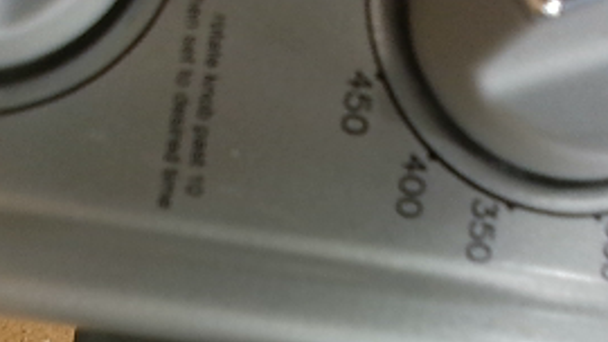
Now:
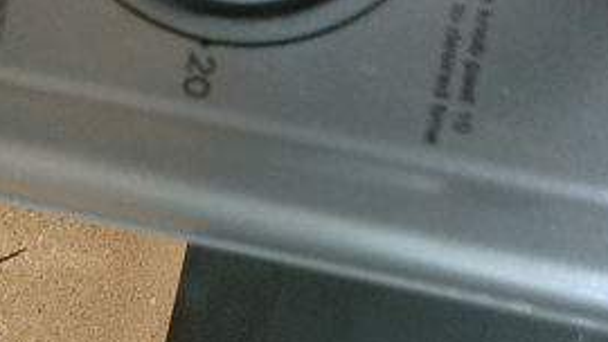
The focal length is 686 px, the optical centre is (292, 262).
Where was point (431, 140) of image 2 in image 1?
[164, 204]
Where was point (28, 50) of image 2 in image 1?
out of view
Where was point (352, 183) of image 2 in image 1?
[86, 251]
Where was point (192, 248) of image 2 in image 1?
hidden
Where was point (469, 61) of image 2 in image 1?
[198, 126]
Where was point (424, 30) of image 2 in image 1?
[151, 95]
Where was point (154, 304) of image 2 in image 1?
out of view
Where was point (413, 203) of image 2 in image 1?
[150, 269]
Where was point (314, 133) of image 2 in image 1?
[43, 203]
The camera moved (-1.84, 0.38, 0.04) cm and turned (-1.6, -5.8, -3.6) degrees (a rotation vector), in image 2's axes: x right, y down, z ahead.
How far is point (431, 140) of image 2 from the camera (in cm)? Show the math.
Match in image 1: (164, 204)
Lens distortion: small
With the camera's turn undone = (164, 204) rotated by (1.6, 5.8, 3.6) degrees = (239, 180)
Parallax in x = 239 - 431 = -192 px
Pixels from centre = 239 - 292 = -53 px
Depth = (focal length * move right - pixels from centre * move ahead) / parallax = (686 * (-1.84) - (-53) * 0.04) / (-192) = (-1262.24 - (-2.12)) / (-192) = -1260.12 / (-192) = 6.6 cm
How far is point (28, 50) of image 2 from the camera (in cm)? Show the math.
Match in image 1: out of view, so can't triangulate
Depth ≈ 6.8 cm
